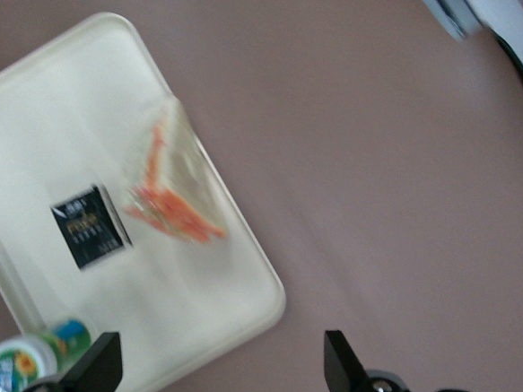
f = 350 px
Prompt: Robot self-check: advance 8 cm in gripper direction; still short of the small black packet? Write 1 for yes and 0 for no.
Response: 1

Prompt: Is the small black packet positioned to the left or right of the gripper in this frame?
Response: Left

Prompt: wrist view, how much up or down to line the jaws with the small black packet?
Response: 1.3 cm up

